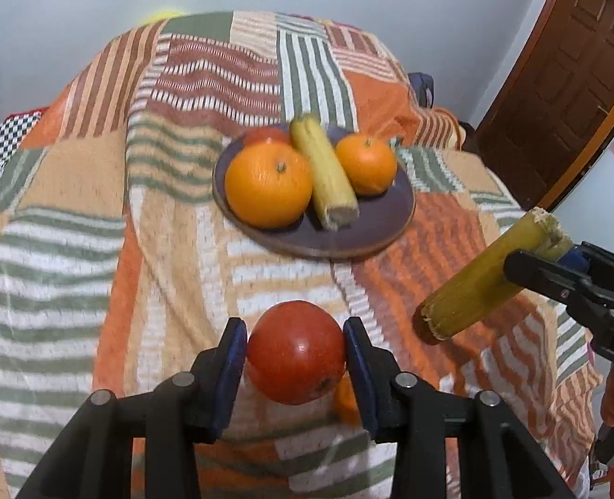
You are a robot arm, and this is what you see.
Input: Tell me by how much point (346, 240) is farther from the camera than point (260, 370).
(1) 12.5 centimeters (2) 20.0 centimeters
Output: 1
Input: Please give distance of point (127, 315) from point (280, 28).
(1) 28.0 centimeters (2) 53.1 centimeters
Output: 2
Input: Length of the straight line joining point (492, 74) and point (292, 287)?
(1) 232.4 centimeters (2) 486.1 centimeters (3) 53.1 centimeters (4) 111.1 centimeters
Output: 1
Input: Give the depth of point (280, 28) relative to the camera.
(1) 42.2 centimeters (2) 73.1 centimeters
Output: 1
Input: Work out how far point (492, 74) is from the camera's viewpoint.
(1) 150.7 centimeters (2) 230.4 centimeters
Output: 1
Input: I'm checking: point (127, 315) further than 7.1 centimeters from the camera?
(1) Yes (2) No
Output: 1
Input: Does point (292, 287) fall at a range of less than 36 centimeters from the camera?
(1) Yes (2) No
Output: 1
